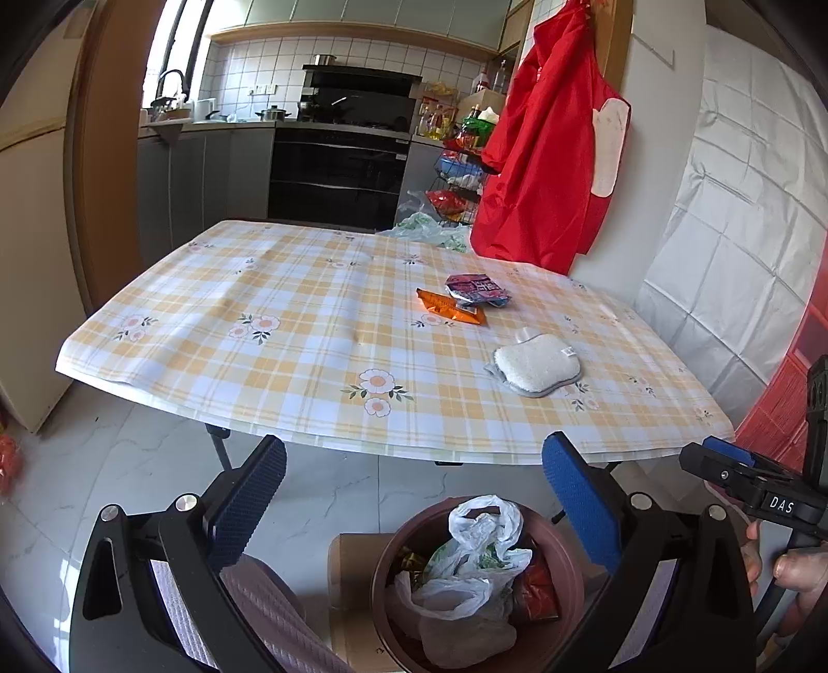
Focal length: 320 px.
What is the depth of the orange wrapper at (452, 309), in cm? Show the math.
True size: about 11.1 cm
Edge pixels: (419, 298), (485, 320)
Size in the image = sqrt((485 - 419)^2 + (320 - 298)^2) = 70 px
Distance = focal length * true size / size in the image = 320 * 11.1 / 70 = 50.7 cm
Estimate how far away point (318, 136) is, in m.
1.651
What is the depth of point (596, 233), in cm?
70.2
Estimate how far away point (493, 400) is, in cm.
35.9
